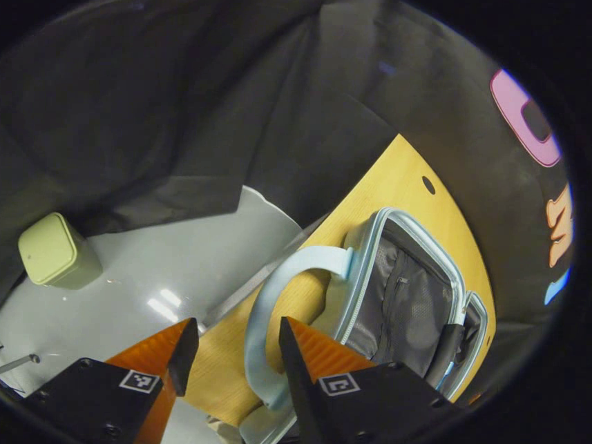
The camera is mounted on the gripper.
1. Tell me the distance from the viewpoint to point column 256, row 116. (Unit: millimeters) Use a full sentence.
The depth of point column 256, row 116 is 636mm.
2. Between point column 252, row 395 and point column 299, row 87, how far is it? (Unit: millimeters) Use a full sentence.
As the crow flies, point column 299, row 87 to point column 252, row 395 is 792mm.
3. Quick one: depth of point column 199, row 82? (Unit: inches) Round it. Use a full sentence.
The camera is separated from point column 199, row 82 by 15in.
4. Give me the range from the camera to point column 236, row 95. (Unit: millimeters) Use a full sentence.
The distance between the lens and point column 236, row 95 is 504mm.
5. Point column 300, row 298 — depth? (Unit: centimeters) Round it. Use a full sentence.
From the lens, point column 300, row 298 is about 19cm away.
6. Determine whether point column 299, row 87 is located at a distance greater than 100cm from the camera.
No
